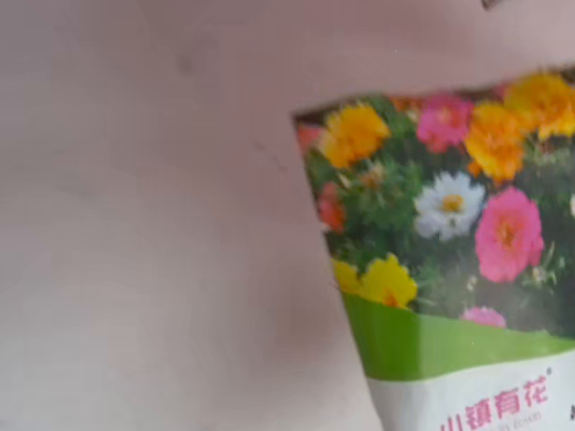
<question>depth check: the surface at (185, 286) vs the surface at (361, 120), which is farther</question>
<answer>Of the two, the surface at (185, 286) and the surface at (361, 120), the farther is the surface at (185, 286).</answer>
<question>what is distance of the seed packet at (524, 387) to the camera</question>
<answer>The camera depth at the seed packet at (524, 387) is 5.4 inches.</answer>
<question>I want to know how far the surface at (161, 197) is from the camera.</question>
<answer>The surface at (161, 197) appears at a camera distance of 7.8 inches.</answer>
<question>Not the pixel distance, the real one: how far is the seed packet at (524, 387) from the surface at (361, 120)?</question>
<answer>The distance separating the seed packet at (524, 387) and the surface at (361, 120) is roughly 2.9 inches.</answer>
<question>distance from camera to the surface at (178, 132)?</question>
<answer>In camera coordinates, the surface at (178, 132) has a depth of 8.0 inches.</answer>
